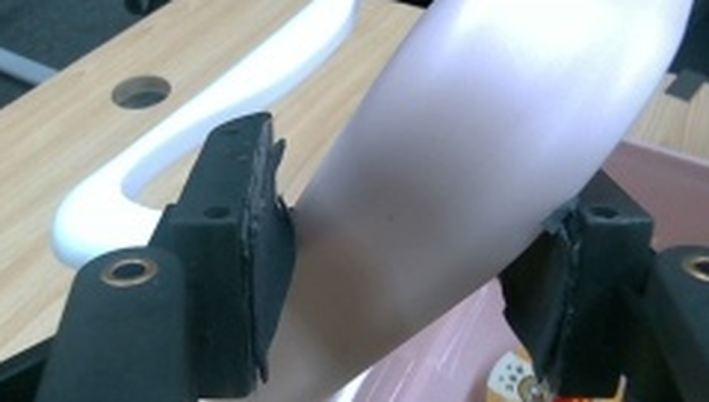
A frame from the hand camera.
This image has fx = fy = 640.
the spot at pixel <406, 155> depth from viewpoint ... 8.8cm
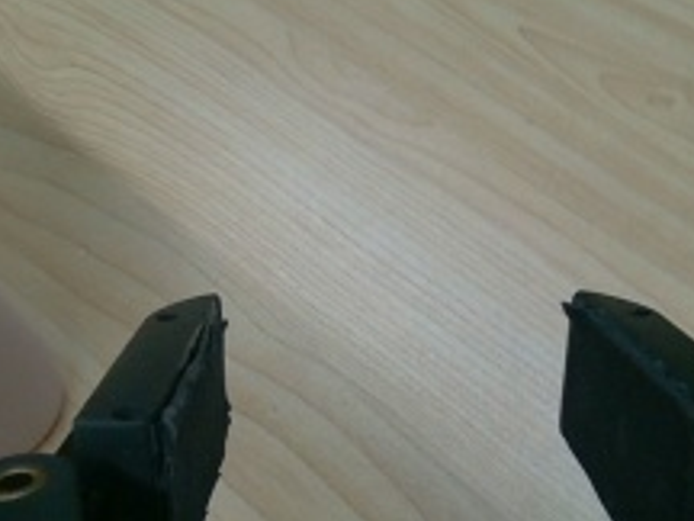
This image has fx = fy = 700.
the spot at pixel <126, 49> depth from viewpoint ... 29.4cm
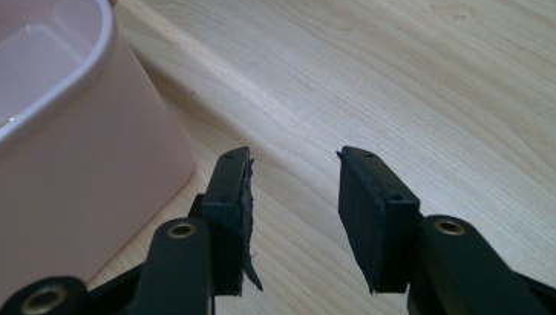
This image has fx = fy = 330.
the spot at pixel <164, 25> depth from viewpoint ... 26.4cm
